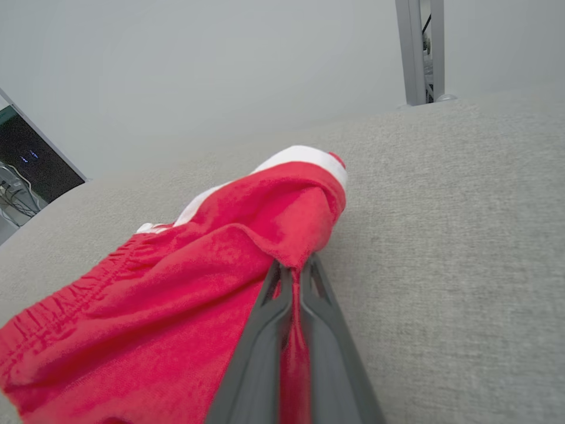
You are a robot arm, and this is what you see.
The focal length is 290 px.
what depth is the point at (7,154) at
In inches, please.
51.1in
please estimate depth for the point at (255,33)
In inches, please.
21.1in
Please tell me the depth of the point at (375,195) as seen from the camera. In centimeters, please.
18.7cm
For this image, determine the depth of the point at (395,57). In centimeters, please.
50.0cm
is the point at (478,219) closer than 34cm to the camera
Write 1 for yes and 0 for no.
1
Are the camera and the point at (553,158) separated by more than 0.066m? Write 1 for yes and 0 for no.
1
